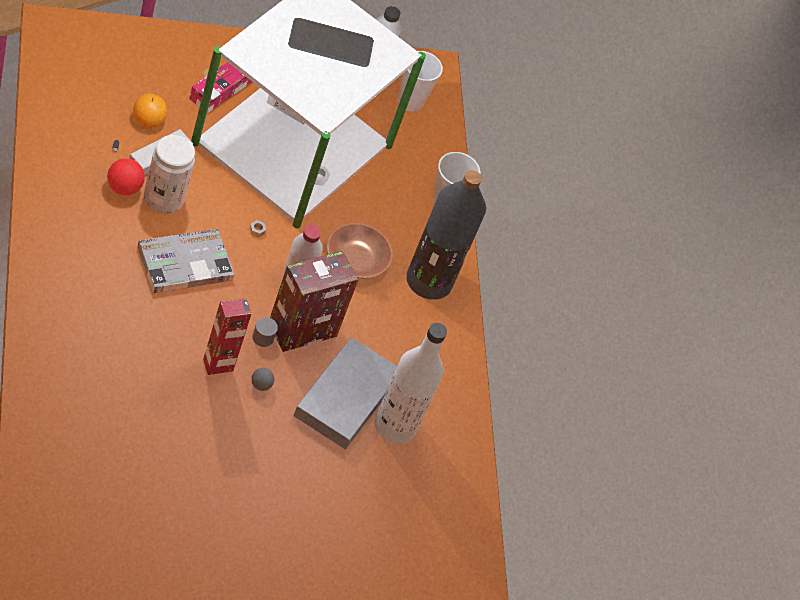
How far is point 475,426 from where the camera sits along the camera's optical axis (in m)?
3.825

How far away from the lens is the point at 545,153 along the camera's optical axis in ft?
17.943

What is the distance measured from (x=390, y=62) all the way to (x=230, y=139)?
0.354m

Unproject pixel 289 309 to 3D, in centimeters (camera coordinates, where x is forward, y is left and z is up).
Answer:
(374.2, 18.9, -1.6)

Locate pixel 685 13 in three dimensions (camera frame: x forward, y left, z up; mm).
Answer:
(5862, -765, 767)

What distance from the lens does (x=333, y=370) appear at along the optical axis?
3781mm

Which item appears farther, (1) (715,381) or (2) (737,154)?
(2) (737,154)

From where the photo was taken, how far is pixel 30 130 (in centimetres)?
396.2

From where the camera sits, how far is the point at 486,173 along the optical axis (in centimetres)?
538.8

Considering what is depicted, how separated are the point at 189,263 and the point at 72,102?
41.2 cm

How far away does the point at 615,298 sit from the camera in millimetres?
5262

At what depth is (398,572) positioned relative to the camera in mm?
3626

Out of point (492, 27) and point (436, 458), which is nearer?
point (436, 458)

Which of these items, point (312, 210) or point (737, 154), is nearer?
point (312, 210)

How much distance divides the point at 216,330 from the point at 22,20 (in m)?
0.823

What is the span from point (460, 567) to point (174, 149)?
2.897 ft

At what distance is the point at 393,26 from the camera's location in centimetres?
416.5
